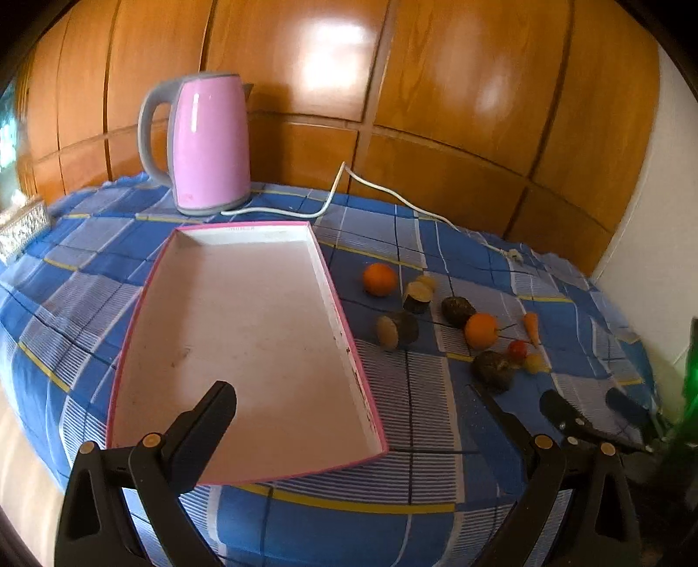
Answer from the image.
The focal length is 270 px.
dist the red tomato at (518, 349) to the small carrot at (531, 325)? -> 8.5 cm
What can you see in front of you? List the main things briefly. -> Kettle, shallow box, assorted produce, cable, checked cloth, robot grippers
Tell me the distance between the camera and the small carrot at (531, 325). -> 31.5 cm
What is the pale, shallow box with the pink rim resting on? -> It is resting on the blue checked cloth that covers the table.
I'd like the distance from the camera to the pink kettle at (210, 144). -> 31.6 cm
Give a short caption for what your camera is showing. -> Robot grippers over a cloth-covered table
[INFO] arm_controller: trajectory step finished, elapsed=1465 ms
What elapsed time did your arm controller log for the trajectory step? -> The logged elapsed time was 1465 ms.
